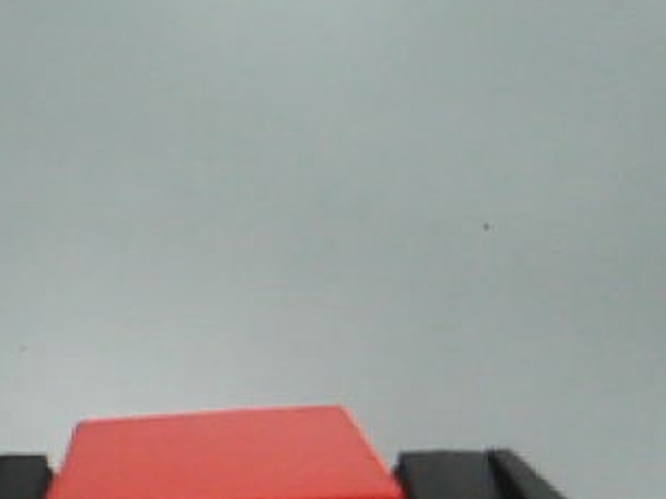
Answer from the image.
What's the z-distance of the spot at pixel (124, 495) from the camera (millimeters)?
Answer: 94mm.
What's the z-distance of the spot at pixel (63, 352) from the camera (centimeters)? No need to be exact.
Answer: 90cm.
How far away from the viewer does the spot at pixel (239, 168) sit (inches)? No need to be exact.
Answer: 49in.
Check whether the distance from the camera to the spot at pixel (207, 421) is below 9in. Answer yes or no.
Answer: Yes.
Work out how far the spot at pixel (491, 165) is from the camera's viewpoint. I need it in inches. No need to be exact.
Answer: 53in.
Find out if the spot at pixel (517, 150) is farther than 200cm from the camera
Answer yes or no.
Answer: No.
